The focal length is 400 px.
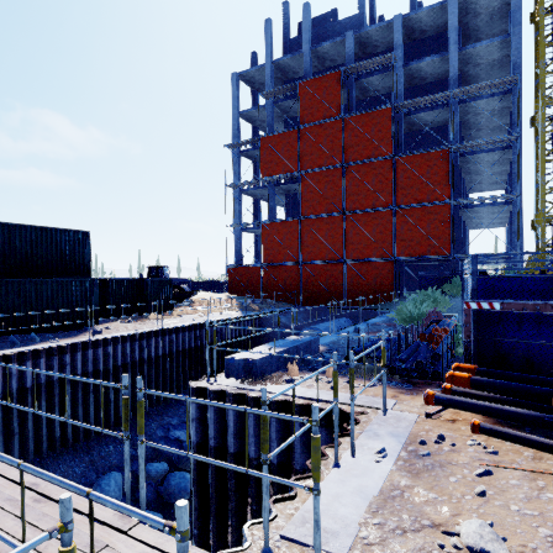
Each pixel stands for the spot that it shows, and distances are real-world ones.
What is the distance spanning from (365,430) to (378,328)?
510 inches

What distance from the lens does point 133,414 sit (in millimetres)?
17325

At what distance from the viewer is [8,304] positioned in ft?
52.2

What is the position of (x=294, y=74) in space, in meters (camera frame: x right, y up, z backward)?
(1.64, 20.84, -41.91)

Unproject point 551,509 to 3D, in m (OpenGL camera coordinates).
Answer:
(2.63, -2.26, -3.99)

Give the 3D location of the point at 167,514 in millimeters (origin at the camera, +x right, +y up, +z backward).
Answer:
(-4033, -8702, -13876)

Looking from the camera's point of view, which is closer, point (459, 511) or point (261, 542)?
point (261, 542)

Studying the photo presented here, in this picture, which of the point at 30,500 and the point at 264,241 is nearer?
the point at 30,500

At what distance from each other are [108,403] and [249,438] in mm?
10706

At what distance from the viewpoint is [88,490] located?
1.83 m

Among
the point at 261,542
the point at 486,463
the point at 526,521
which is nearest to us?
the point at 261,542

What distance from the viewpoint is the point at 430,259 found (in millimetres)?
32250

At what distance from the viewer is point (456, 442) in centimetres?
562

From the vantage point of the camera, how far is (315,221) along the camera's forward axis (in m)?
35.0

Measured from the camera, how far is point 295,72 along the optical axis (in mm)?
41419

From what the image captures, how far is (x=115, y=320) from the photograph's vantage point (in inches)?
869

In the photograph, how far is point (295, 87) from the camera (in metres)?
36.8

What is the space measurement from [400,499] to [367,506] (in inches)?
15.6

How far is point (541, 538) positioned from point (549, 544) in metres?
0.08

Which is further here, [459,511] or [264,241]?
[264,241]

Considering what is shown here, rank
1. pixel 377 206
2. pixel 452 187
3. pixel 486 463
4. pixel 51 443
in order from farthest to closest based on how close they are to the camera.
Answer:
1. pixel 377 206
2. pixel 452 187
3. pixel 51 443
4. pixel 486 463

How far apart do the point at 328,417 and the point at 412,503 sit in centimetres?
313

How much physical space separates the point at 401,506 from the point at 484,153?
32974 mm
